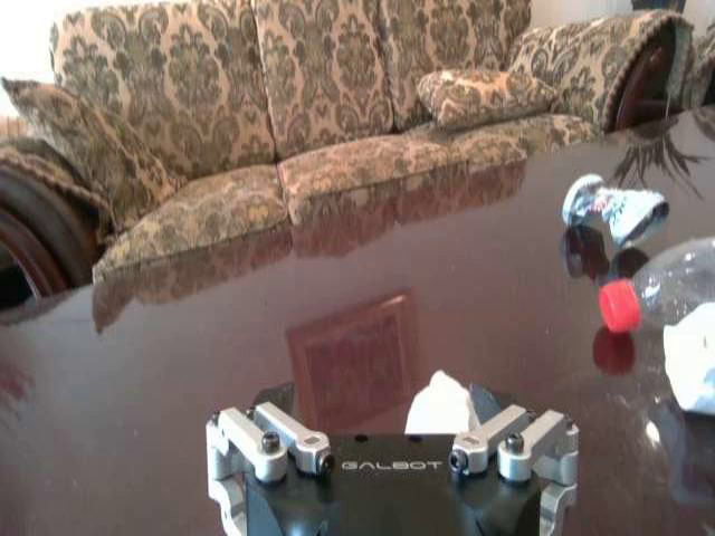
**Which sits closer to the camera, the spot at pixel column 63, row 42 or the spot at pixel column 18, row 436, in this frame?
A) the spot at pixel column 63, row 42
B) the spot at pixel column 18, row 436**
B) the spot at pixel column 18, row 436

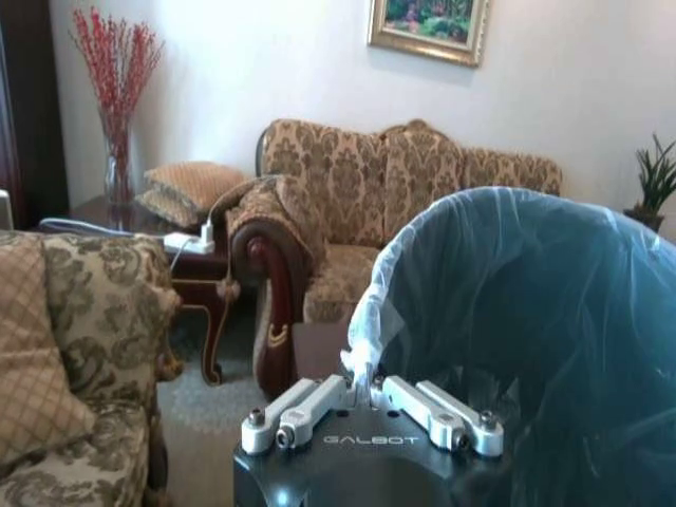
**Which sits closer to the camera, the spot at pixel column 43, row 129 or the spot at pixel column 608, row 110, in this frame?
A) the spot at pixel column 608, row 110
B) the spot at pixel column 43, row 129**
B) the spot at pixel column 43, row 129

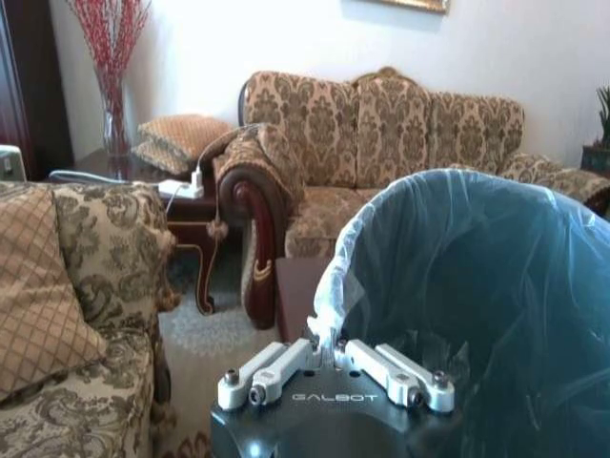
**Which sits closer to the camera, the spot at pixel column 159, row 362 or the spot at pixel column 189, row 94, in this frame?
A) the spot at pixel column 189, row 94
B) the spot at pixel column 159, row 362**
B) the spot at pixel column 159, row 362

